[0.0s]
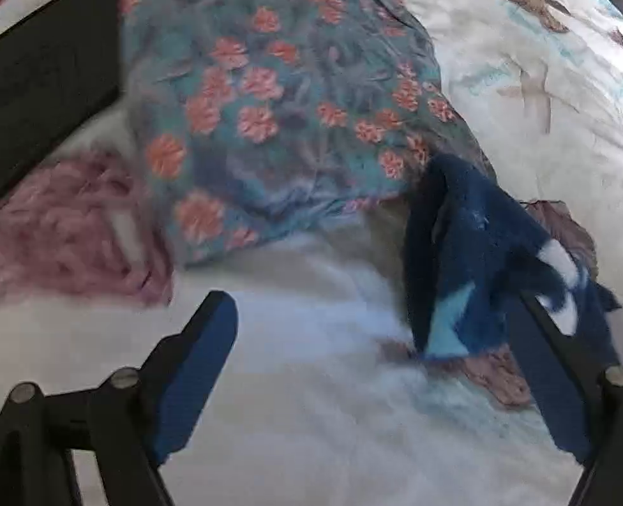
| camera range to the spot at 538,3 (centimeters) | 39.8 |
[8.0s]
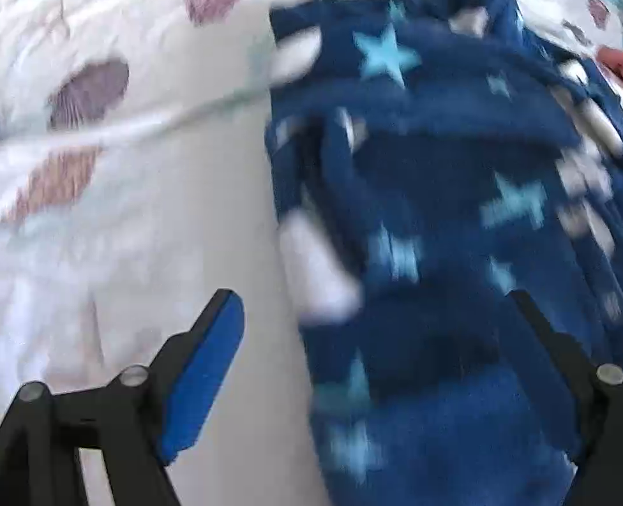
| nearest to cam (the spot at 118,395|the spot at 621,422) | spot at 621,422 |
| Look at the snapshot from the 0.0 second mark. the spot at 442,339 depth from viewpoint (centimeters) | 16.6 |
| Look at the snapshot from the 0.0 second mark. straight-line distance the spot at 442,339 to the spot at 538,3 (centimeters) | 51.5 |
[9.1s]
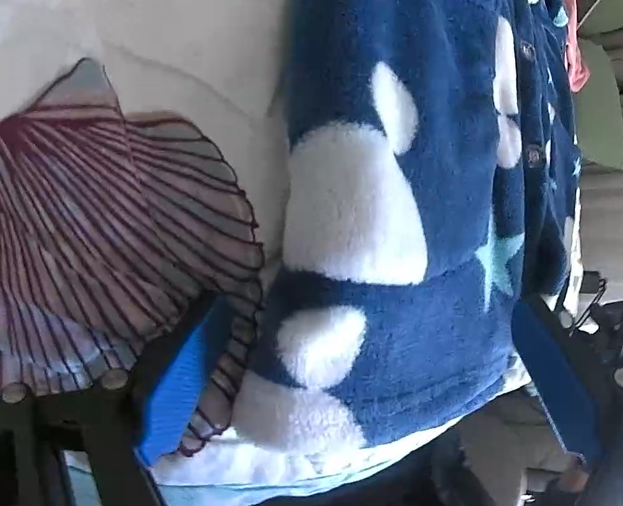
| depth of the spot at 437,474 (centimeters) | 27.7 |
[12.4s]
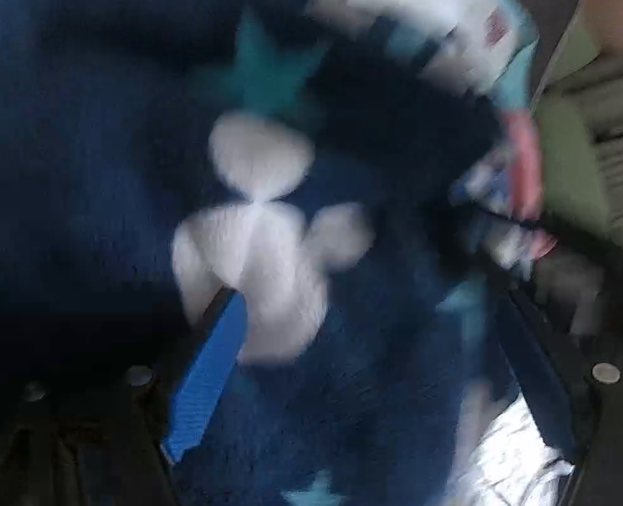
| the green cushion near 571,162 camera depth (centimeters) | 113.9 |
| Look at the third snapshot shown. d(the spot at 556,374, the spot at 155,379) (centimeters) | 9.2 |
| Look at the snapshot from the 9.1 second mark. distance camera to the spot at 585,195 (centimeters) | 131.2 |
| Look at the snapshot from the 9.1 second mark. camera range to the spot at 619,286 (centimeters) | 113.2 |
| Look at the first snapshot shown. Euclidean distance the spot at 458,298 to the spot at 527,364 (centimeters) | 7.5 |
